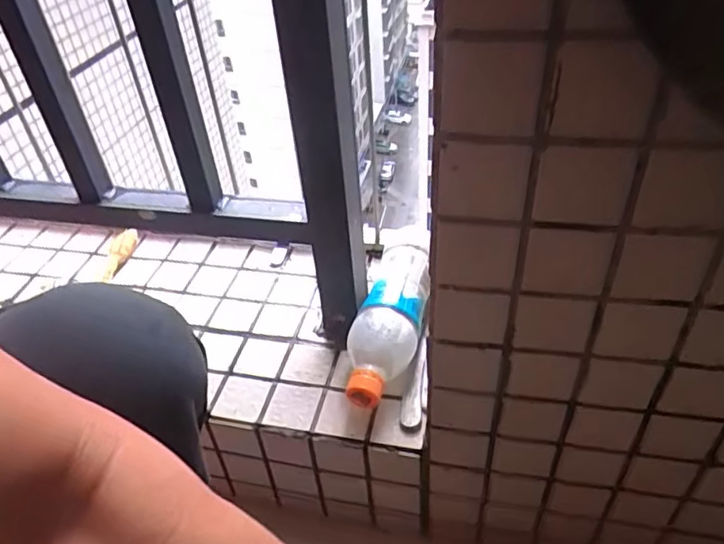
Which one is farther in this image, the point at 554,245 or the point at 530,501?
the point at 530,501

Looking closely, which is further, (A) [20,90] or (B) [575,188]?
(A) [20,90]

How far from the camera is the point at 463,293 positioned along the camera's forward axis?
34.8 centimetres

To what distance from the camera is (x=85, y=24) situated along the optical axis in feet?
3.194

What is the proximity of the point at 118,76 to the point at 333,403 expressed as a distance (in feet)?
2.791

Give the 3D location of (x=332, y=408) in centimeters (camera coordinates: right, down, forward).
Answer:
(-2.7, 12.3, 51.5)

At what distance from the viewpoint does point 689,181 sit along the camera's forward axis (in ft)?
0.898

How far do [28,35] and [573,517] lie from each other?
611mm

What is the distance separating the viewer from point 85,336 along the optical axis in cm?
27.7

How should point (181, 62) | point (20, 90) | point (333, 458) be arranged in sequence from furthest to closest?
point (20, 90) > point (333, 458) > point (181, 62)

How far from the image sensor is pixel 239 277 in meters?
0.667

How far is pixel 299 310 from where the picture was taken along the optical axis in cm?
61.8

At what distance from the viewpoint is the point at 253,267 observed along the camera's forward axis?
679 mm

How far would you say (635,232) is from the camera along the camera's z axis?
299 mm

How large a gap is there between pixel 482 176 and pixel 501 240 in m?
0.042

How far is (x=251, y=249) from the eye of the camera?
694 millimetres

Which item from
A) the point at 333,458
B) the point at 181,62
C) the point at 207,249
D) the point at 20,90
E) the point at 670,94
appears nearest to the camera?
the point at 670,94

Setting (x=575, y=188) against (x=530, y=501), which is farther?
(x=530, y=501)

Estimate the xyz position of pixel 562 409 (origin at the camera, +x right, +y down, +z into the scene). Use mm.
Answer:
(140, 96, 402)

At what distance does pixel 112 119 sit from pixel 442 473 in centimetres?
99.9

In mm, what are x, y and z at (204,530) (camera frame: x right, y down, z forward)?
(-61, 100, 222)

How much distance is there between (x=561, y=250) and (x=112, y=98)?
105.0cm

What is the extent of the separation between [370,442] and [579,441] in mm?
168
